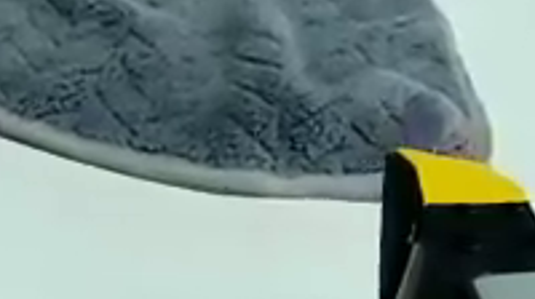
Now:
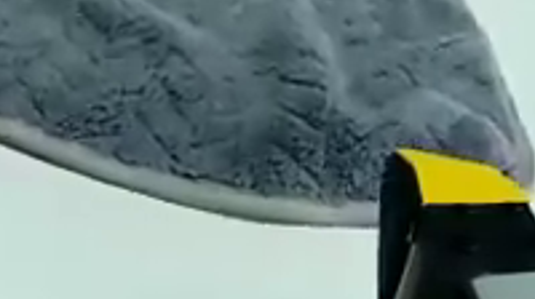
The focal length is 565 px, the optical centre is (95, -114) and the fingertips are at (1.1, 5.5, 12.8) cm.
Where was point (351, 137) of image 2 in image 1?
[304, 112]
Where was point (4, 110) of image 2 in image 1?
out of view
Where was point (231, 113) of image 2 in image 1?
[188, 90]
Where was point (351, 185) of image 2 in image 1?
[305, 158]
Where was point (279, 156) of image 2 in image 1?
[234, 129]
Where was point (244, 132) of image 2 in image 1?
[201, 108]
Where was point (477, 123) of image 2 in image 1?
[432, 98]
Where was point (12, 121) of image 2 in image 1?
out of view
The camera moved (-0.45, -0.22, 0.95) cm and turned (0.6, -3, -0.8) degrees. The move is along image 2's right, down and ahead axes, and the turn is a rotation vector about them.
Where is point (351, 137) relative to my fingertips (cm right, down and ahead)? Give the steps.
In image 1: (304, 112)
Lens distortion: too large to triangulate
Estimated depth ≈ 16.3 cm
Right of the camera ≈ 8.6 cm
Down from the camera ≈ 8.5 cm
From the fingertips = (right, down, depth) - fingertips = (8.6, 8.5, 16.3) - (1.1, 5.5, 12.8) = (7.5, 3.0, 3.5) cm
If I closed now, would that point be between the fingertips? no
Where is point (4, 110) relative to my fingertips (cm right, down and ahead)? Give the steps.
In image 1: out of view, so can't triangulate
Estimated depth ≈ 18.9 cm
Right of the camera ≈ -3.3 cm
Down from the camera ≈ 8.0 cm
From the fingertips = (right, down, depth) - fingertips = (-3.3, 8.0, 18.9) - (1.1, 5.5, 12.8) = (-4.4, 2.5, 6.1) cm
If I closed now, would that point be between the fingertips? no
